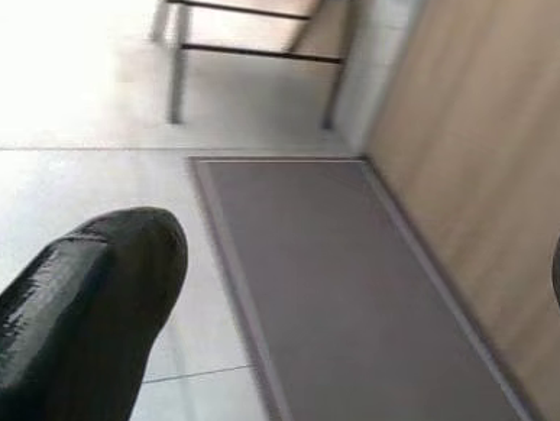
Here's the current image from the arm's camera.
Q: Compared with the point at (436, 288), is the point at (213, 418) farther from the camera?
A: no
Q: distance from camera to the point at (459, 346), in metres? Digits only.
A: 1.146
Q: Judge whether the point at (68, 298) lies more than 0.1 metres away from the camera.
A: no
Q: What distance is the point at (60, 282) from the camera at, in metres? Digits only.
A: 0.071
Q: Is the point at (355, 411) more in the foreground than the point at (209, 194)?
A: yes
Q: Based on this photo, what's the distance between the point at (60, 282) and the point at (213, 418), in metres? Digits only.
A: 0.911
